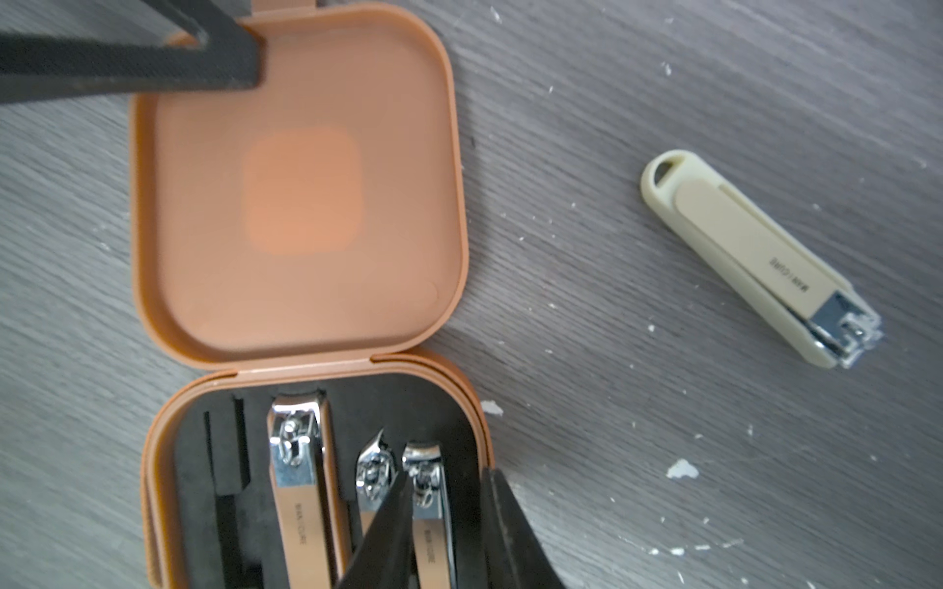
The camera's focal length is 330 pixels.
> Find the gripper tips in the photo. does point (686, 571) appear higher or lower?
Lower
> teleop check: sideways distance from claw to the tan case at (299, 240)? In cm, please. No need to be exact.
left by 5
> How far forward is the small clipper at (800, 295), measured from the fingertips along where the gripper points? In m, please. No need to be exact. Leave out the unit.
0.03
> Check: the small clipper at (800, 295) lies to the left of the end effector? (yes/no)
No
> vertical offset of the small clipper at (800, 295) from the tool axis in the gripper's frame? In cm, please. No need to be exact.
up by 4
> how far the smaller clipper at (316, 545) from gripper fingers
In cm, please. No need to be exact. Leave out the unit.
5
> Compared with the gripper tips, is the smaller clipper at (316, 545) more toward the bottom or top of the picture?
Bottom
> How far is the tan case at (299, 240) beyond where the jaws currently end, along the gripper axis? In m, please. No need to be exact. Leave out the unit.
0.04
